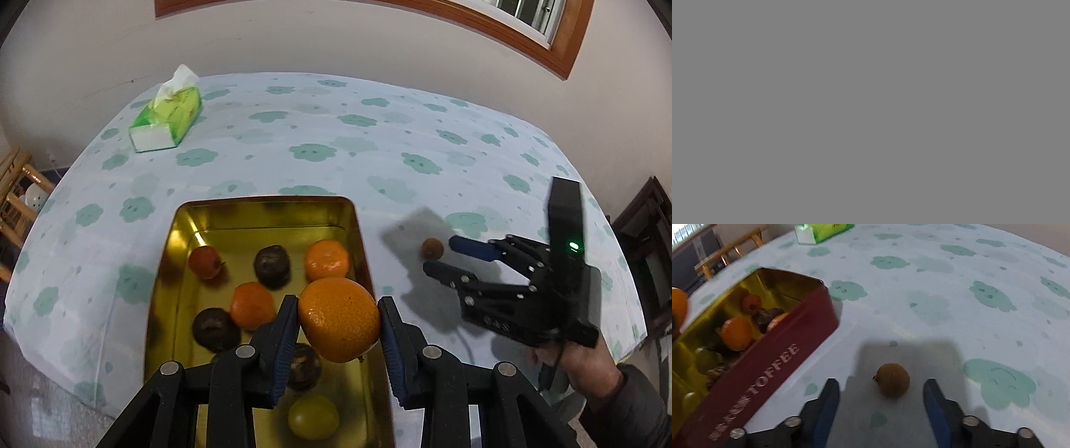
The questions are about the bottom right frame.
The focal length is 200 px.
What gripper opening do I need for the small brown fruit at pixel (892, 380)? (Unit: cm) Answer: Somewhere near 2.3 centimeters.
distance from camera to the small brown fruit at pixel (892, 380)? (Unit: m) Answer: 0.132 meters from the camera.
